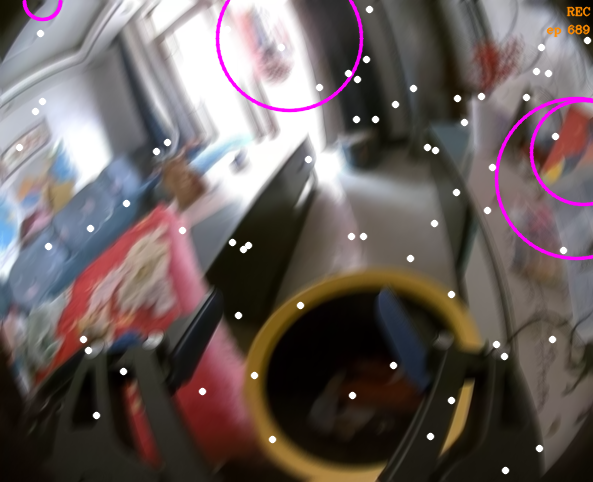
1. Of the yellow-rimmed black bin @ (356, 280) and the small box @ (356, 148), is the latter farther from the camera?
Yes
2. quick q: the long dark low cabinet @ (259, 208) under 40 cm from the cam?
No
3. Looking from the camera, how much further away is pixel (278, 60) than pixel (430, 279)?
131 cm
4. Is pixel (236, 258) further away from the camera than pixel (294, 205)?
No
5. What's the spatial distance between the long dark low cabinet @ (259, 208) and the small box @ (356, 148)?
99 cm
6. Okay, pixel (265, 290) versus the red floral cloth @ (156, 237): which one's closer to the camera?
The red floral cloth @ (156, 237)
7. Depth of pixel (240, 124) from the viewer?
234 cm
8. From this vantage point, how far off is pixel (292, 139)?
136 cm
